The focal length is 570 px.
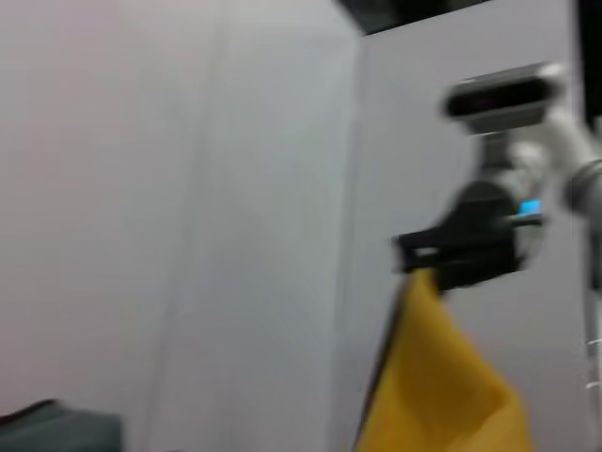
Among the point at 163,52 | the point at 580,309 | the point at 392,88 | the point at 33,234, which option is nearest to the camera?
the point at 33,234

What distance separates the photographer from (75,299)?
56.9 centimetres

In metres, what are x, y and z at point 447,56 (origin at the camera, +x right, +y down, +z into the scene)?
(0.287, -0.326, 1.087)

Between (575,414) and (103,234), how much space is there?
0.714 meters

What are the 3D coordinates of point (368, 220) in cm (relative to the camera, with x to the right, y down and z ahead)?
(13.8, -1.6, 107.3)

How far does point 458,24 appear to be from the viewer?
1093 mm

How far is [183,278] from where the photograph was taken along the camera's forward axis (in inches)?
27.03

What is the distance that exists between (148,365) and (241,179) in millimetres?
281

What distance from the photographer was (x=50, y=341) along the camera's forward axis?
54.4 centimetres

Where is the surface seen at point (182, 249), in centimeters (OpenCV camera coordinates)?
(-13.5, 2.4, 68.7)

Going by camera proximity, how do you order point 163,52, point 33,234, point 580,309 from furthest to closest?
point 580,309
point 163,52
point 33,234

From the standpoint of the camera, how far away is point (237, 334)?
75.6 cm

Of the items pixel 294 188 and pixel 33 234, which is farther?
pixel 294 188

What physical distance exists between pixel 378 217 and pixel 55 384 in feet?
2.195

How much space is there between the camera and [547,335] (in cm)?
89.5

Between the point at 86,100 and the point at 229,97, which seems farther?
the point at 229,97

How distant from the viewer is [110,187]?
61.3 centimetres

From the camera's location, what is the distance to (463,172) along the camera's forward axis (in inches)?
40.05

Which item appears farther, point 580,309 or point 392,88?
point 392,88

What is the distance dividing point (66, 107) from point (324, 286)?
0.495 metres

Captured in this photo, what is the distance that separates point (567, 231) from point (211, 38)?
24.40 inches

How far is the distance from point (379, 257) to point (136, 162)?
0.535 meters

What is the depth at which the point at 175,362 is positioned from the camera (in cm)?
66.7
